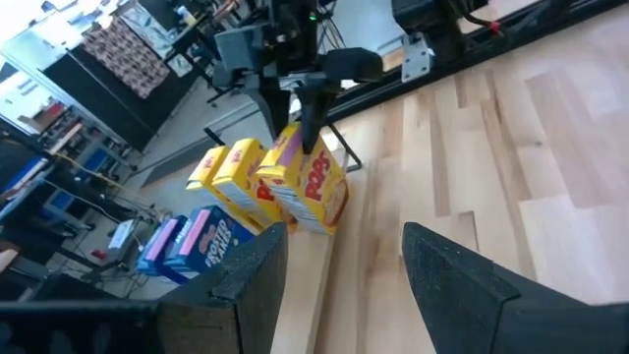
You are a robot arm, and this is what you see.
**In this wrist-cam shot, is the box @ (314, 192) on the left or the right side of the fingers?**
Easy: left.

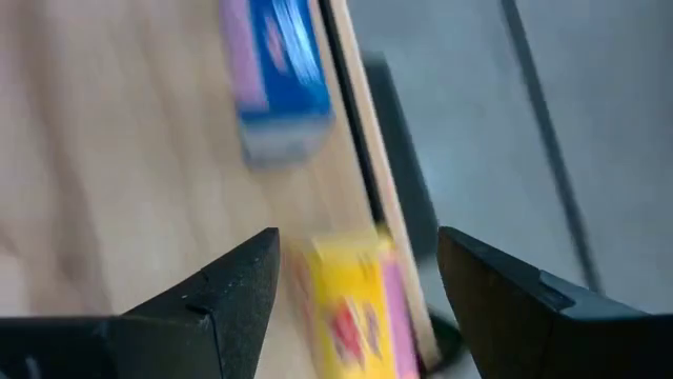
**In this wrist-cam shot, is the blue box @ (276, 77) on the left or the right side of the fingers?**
Easy: left.

